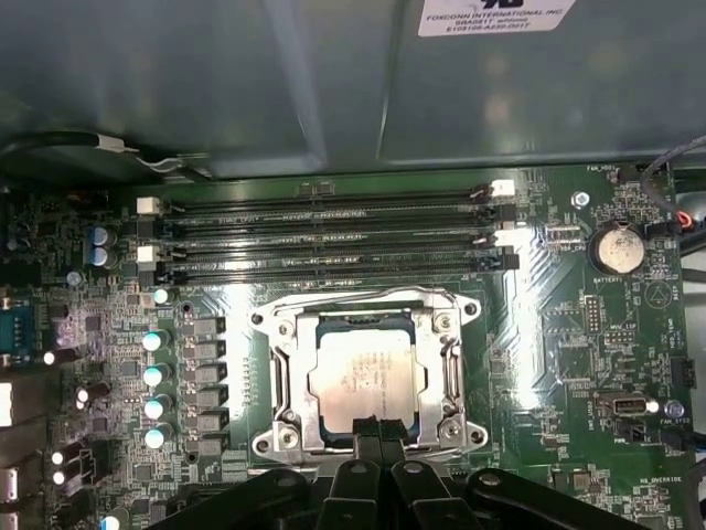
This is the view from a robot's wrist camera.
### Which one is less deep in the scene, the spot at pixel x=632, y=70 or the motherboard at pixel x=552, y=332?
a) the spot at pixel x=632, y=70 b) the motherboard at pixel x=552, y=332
a)

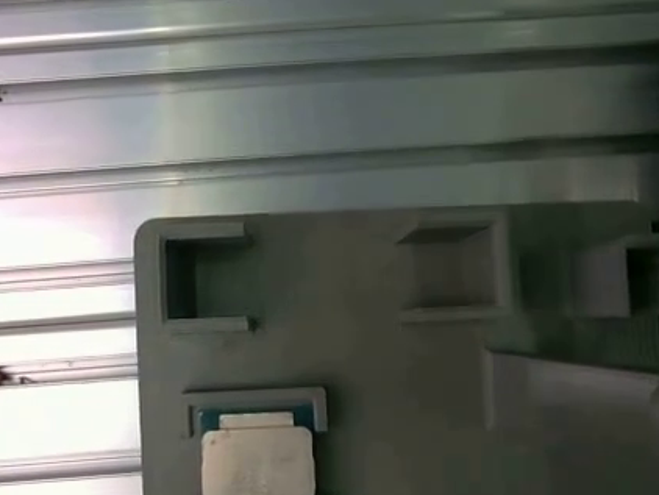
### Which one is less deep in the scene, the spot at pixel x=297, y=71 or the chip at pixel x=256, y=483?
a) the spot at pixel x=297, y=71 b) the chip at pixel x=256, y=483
b)

